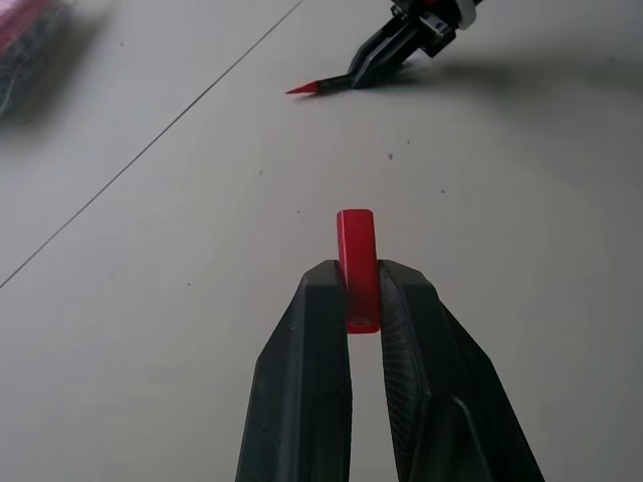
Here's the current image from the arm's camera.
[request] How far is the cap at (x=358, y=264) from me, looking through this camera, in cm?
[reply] 9.8cm
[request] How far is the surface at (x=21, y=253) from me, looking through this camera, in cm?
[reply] 25.2cm
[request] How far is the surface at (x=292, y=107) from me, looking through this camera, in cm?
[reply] 33.7cm
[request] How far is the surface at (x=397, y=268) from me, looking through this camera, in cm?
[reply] 9.1cm
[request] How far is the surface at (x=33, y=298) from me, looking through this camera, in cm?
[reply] 23.3cm
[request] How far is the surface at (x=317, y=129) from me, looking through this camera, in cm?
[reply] 32.2cm
